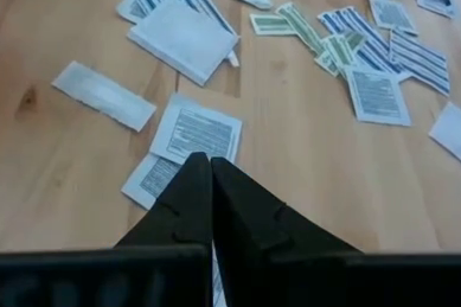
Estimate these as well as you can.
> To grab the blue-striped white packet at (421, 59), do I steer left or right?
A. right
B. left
A.
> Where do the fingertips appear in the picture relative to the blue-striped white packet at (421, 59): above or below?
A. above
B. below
B.
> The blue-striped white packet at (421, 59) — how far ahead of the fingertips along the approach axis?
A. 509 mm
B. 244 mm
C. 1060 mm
B.
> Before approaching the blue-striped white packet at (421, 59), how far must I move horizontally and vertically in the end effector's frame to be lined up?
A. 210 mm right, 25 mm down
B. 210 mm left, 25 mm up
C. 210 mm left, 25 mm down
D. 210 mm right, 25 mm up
A.
